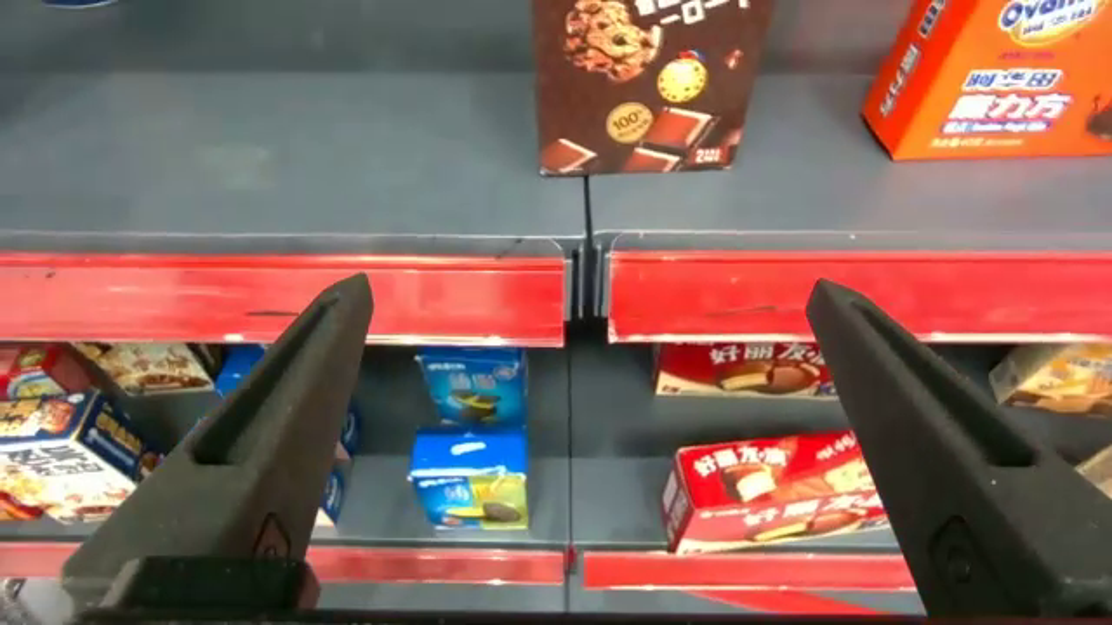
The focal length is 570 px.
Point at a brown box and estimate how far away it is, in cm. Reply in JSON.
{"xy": [647, 61], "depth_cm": 22.2}
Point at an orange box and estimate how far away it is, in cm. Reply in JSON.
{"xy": [991, 89], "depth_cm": 23.8}
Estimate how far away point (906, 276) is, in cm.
23.2
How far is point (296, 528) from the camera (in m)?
0.085
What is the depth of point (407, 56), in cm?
34.2
